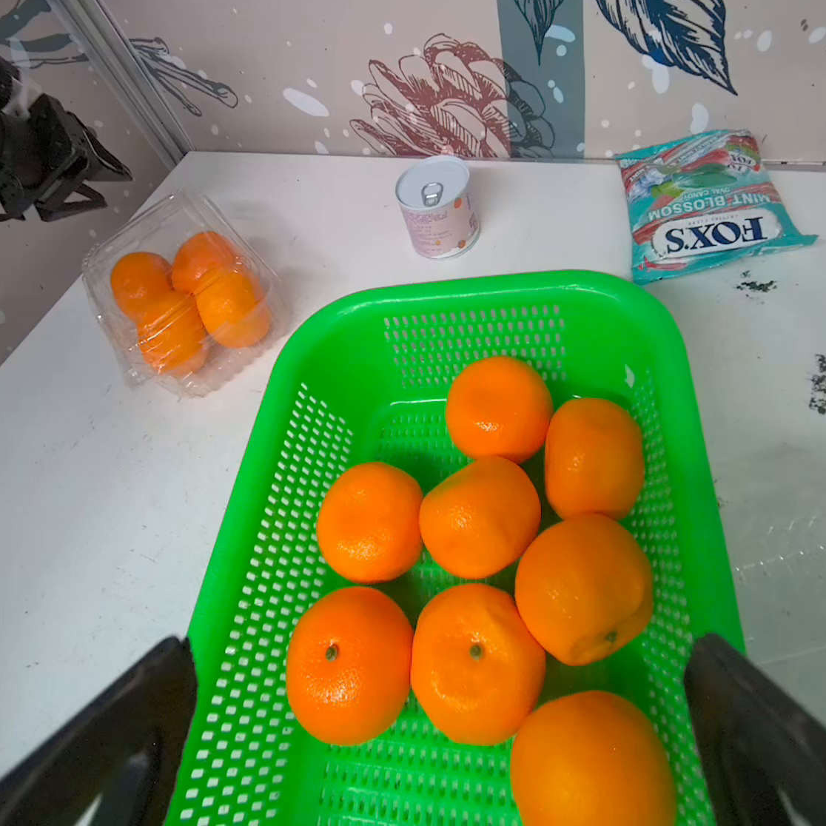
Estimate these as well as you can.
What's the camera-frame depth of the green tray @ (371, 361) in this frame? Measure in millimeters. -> 388 millimeters
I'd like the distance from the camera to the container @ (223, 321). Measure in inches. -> 18.0 inches
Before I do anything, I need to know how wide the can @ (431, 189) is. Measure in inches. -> 2.6 inches
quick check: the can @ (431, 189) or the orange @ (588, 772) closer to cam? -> the orange
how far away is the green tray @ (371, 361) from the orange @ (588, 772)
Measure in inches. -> 10.6 inches
